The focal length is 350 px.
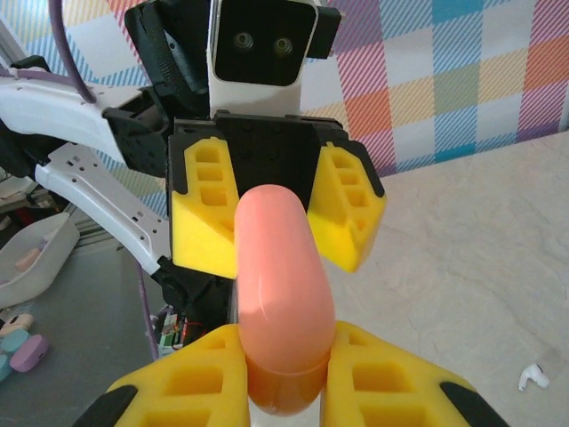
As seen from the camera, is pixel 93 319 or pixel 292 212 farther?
pixel 93 319

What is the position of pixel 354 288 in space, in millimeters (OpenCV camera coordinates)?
(112, 112, 529)

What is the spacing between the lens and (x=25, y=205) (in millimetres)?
1177

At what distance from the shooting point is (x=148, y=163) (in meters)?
0.302

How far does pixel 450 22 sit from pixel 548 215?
0.366 metres

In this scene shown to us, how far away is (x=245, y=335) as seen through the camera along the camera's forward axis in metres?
0.073

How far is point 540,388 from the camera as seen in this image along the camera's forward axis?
36.3cm

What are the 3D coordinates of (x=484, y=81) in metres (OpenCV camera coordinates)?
(0.400, -0.260, 0.676)

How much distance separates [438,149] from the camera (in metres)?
0.760

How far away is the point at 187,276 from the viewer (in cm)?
46.6

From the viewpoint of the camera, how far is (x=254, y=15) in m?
0.142

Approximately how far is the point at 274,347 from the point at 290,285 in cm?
1.3

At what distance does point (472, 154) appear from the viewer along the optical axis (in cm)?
77.0

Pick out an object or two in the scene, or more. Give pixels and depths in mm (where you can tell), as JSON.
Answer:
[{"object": "purple case", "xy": [28, 351], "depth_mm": 578}, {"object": "white bowl", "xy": [31, 258]}, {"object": "white earbud", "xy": [533, 375], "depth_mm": 366}]

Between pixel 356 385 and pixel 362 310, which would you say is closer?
pixel 356 385

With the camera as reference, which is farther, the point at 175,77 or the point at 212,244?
the point at 175,77

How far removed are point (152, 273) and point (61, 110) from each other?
0.228m

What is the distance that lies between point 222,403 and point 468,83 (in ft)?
2.553
